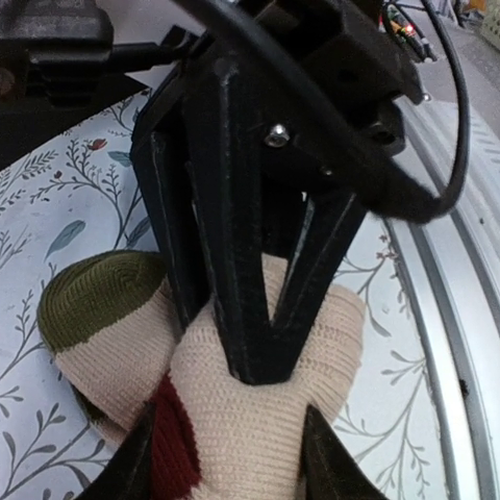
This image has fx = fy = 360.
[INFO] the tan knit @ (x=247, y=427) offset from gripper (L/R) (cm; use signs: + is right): 0.3
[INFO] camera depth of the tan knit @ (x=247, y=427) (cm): 7.4
